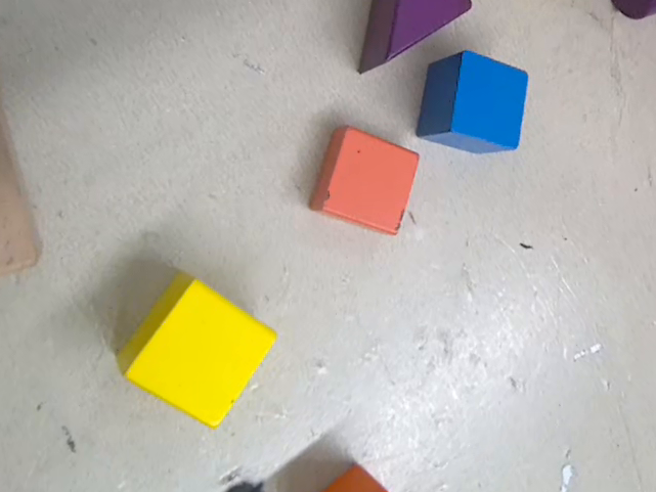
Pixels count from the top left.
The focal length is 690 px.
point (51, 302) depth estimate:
23.6 cm.
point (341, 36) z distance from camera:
25.5 cm.
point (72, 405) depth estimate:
24.0 cm.
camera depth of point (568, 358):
29.2 cm.
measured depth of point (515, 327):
28.3 cm.
